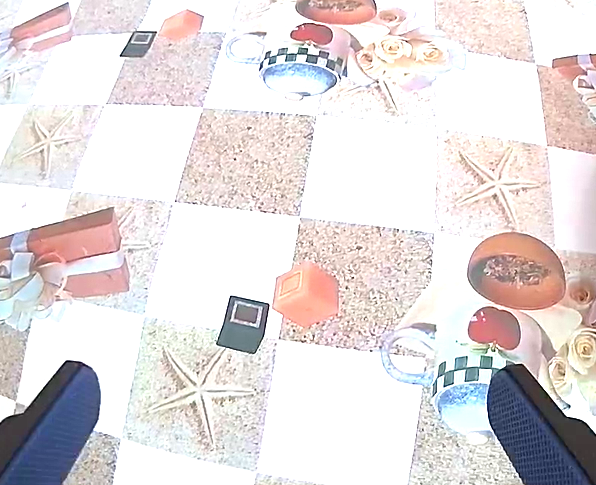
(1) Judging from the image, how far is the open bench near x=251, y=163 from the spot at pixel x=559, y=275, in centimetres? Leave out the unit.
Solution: 17.0
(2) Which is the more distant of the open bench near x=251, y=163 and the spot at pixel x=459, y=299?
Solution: open bench near x=251, y=163
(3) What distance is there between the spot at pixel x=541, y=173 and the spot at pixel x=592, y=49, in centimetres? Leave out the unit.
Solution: 11.8
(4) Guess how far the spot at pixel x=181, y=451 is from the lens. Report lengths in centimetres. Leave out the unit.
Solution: 19.6
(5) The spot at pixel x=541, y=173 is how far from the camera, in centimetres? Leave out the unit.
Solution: 23.2
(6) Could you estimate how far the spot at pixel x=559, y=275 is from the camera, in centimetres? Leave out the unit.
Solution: 21.1
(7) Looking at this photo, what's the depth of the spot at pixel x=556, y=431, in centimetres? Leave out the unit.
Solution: 7.9
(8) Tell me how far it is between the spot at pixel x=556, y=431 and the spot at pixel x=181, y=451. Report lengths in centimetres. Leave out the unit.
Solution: 16.7
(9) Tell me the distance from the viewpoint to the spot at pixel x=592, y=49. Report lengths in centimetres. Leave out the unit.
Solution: 25.7
